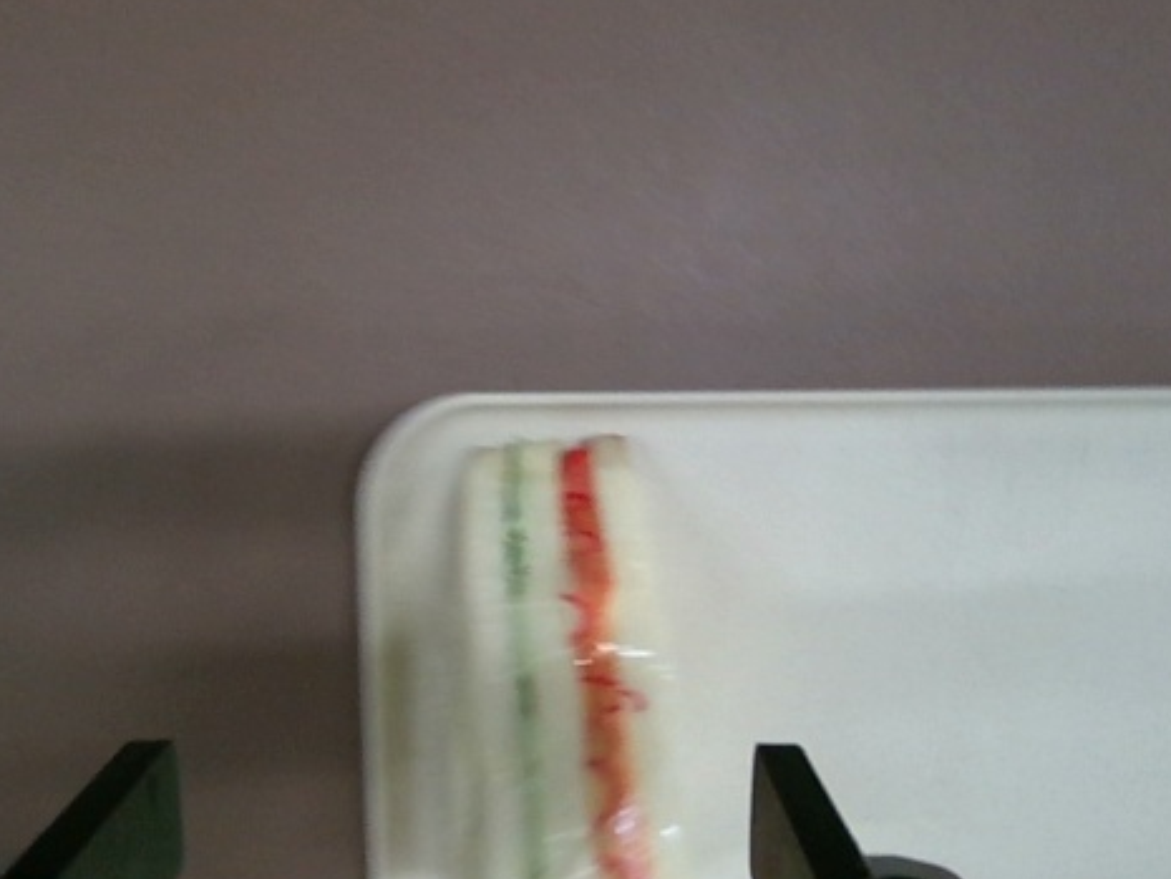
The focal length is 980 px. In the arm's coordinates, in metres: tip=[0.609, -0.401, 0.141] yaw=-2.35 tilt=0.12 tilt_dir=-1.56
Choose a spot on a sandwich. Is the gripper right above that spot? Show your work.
Sandwich: pixel (572, 719)
Where the gripper would land: (469, 629)
Gap right in the picture: about 0.024 m
Gap up in the picture: about -0.017 m
Picture right, in the arm's axes = (cos(yaw), sin(yaw)) = (cos(-2.35), sin(-2.35)) = (-0.703, -0.711)
Picture up, in the arm's axes = (-sin(yaw), cos(yaw)) = (0.711, -0.703)
Move = gap right * picture right + gap up * picture up = 0.024 * (-0.703, -0.711) + (-0.017) * (0.711, -0.703) = (-0.029, -0.005) m
Goal = tip + move = (0.609, -0.401) + (-0.029, -0.005) = (0.580, -0.406) m
Length of the move = sqrt((-0.029)^2 + (-0.005)^2) = 0.029 m
Lined up (within 0.02 m)? 0.029 >= 0.02, so no
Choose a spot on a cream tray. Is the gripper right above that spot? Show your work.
Cream tray: pixel (995, 630)
Where the gripper would land: (469, 629)
Gap right in the picture: about 0.170 m
Gap up in the picture: about -0.023 m
Picture right, in the arm's axes = (cos(yaw), sin(yaw)) = (cos(-2.35), sin(-2.35)) = (-0.703, -0.711)
Picture up, in the arm's axes = (-sin(yaw), cos(yaw)) = (0.711, -0.703)
Move = gap right * picture right + gap up * picture up = 0.170 * (-0.703, -0.711) + (-0.023) * (0.711, -0.703) = (-0.136, -0.105) m
Goal = tip + move = (0.609, -0.401) + (-0.136, -0.105) = (0.473, -0.506) m
Length of the move = sqrt((-0.136)^2 + (-0.105)^2) = 0.172 m
Lined up (within 0.02 m)? 0.172 >= 0.02, so no
